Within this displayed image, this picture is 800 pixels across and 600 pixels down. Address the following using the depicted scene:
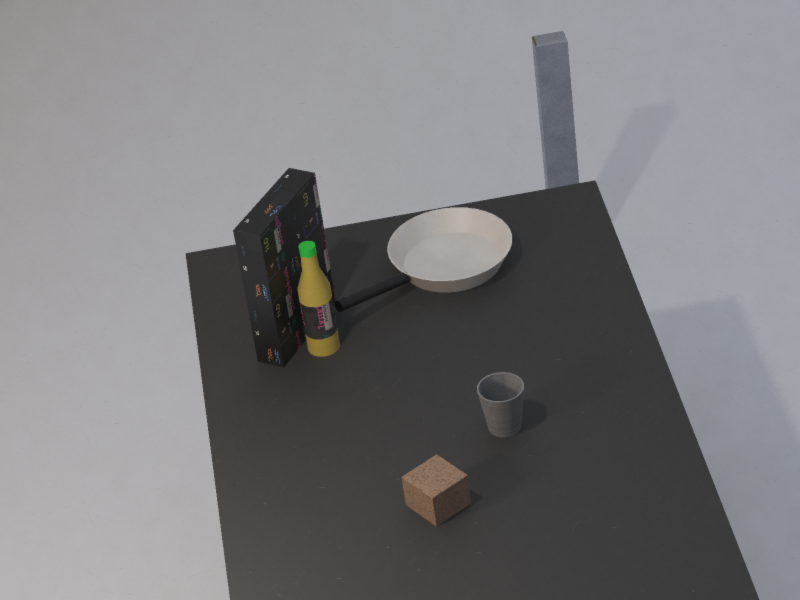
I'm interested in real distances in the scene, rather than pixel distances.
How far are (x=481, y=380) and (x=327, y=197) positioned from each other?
1966 mm

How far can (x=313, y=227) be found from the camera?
14.285ft

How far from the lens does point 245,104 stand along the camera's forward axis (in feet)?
21.057

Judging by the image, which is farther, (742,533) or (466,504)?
(742,533)

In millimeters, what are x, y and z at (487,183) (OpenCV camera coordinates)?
(221, -294, 5984)

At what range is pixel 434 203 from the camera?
5.940 meters

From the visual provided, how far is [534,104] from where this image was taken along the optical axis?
20.519ft

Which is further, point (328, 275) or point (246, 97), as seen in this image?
point (246, 97)

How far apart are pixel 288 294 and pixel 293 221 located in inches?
5.40

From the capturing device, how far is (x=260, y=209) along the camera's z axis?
4242mm

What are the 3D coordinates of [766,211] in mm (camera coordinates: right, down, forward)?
(889, -215, 5752)

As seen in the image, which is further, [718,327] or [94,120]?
[94,120]

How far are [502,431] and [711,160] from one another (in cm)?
201.6

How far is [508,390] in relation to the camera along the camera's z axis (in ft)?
13.589

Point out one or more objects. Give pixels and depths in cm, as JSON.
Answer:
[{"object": "cup", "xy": [502, 402], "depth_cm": 406.6}, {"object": "box", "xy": [436, 490], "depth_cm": 394.0}]

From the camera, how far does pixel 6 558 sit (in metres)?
5.057

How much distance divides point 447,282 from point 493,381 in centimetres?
36.4

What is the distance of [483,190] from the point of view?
5.961 metres
